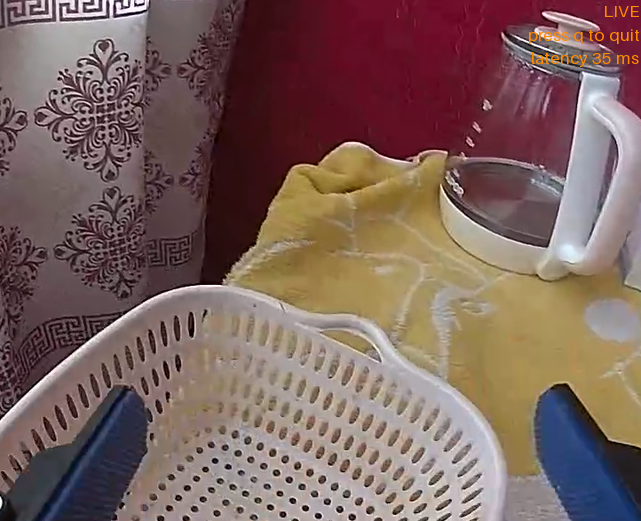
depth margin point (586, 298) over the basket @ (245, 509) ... 0.185 m.
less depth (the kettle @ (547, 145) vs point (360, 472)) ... Point (360, 472).
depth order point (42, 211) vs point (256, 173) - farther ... Point (256, 173).
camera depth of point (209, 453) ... 0.255 m.
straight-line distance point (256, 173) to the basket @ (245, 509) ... 0.777 m.
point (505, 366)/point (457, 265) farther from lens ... Point (457, 265).
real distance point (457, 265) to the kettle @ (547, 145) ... 0.122 m.
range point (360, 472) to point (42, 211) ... 0.451 m.
